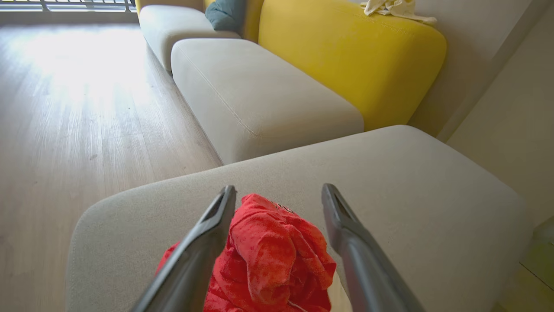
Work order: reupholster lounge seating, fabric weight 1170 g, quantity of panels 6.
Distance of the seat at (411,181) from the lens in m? The estimated depth of the seat at (411,181) from the camera is 0.540m.
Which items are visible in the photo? Sofa seats, cloth, cushion, gripper fingers, floor
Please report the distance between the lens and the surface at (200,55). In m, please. The camera's distance to the surface at (200,55) comes out to 1.088m.
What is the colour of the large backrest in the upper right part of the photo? Yellow
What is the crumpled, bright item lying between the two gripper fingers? A piece of fabric
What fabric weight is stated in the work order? 1170 g
